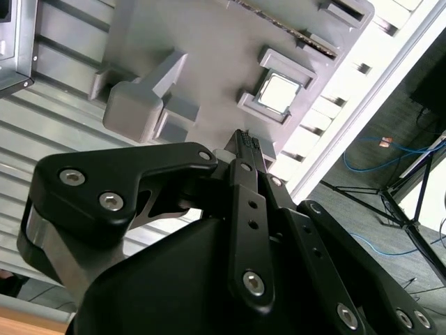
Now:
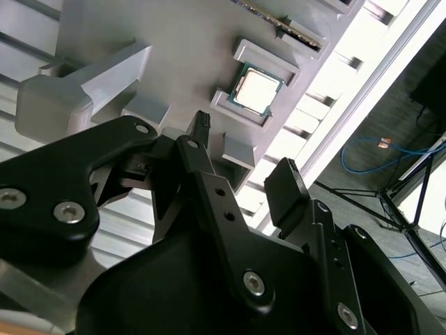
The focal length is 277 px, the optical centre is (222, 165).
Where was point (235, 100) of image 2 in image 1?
[259, 101]
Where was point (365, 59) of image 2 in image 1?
[373, 65]
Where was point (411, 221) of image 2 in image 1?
[411, 218]
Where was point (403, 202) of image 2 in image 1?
[404, 200]
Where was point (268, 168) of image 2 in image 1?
[285, 161]
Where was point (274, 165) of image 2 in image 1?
[290, 158]
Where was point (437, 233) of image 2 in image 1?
[437, 230]
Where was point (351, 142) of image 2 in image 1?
[353, 141]
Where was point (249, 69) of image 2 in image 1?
[273, 74]
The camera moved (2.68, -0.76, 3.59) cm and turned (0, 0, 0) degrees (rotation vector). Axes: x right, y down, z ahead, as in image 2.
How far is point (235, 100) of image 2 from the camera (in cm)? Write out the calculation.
Match in image 1: (259, 101)
Lens distortion: small
Without the rotation = (259, 101) rotated by (0, 0, 0) degrees = (259, 101)
Disparity in x = 259 − 235 = 24 px
Pixels from centre = 259 − 222 = 37 px
Depth = (focal length × move right − pixels from centre × move ahead) ÷ disparity = (277 × 2.68 − 37 × 3.59) ÷ 24 = (742.36 − 132.83) ÷ 24 = 609.53 ÷ 24 = 25.4 cm
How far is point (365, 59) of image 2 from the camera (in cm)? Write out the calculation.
Match in image 1: (373, 65)
Lens distortion: small
Without the rotation = (373, 65) rotated by (0, 0, 0) degrees = (373, 65)
Disparity in x = 373 − 365 = 8 px, too small to triangulate
Depth by eye ≈ 24.5 cm
